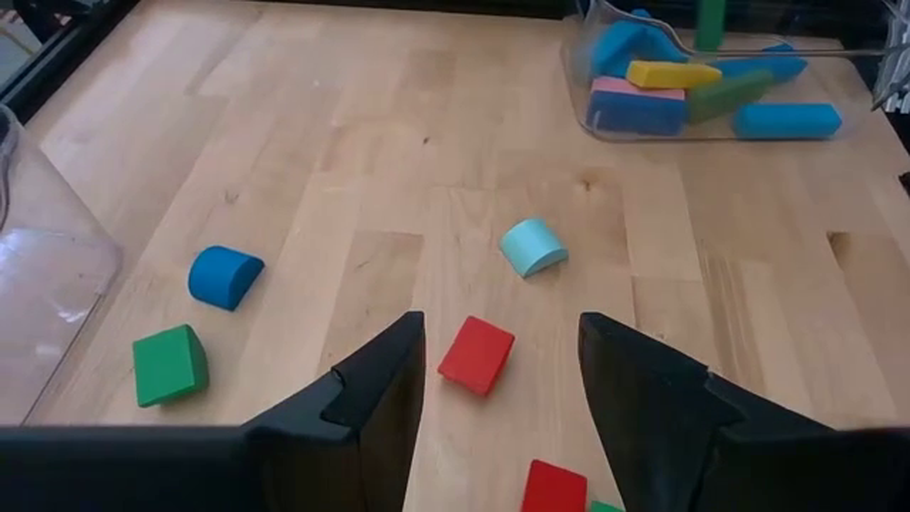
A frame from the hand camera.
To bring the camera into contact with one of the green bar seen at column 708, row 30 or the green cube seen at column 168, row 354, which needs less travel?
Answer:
the green cube
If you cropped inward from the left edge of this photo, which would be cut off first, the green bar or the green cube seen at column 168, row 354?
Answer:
the green cube
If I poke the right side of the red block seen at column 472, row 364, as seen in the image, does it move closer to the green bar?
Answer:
no
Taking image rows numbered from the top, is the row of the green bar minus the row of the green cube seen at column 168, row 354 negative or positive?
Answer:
negative
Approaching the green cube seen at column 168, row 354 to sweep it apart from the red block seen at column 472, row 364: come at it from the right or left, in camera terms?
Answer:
right
